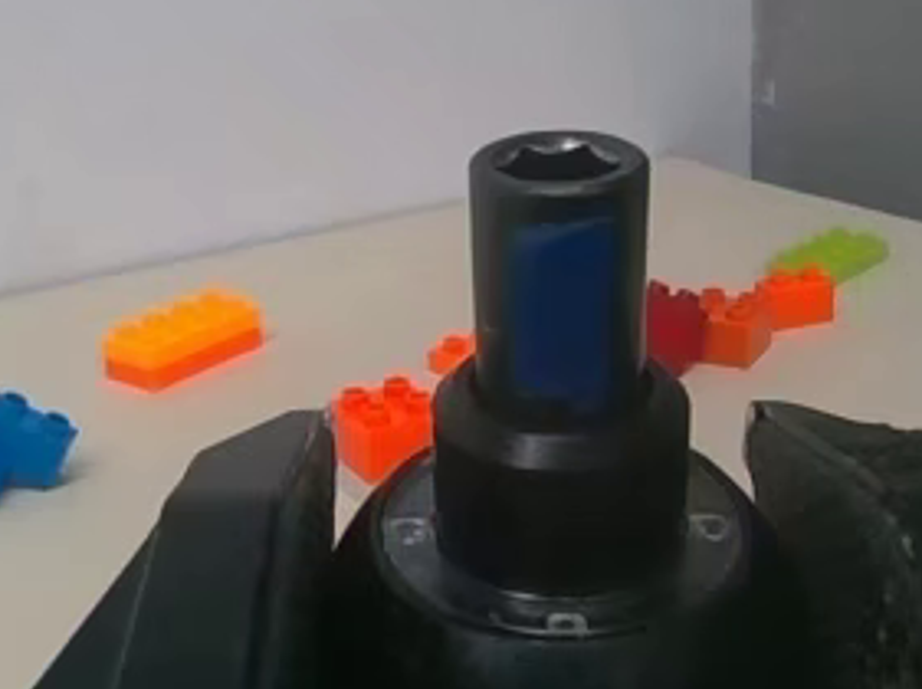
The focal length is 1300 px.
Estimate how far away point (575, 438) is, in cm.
7.8
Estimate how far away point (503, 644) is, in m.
0.077
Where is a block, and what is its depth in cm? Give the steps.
Position in the image: (191, 336)
Edge pixels: (105, 370), (258, 311)
Apparent span = sqrt((258 - 105)^2 + (370 - 311)^2) = 164 px
True span ≈ 7.0 cm
Distance from the camera = focal length * true span / apparent span = 1300 * 7.0 / 164 = 55.5 cm
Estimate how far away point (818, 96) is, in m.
0.829
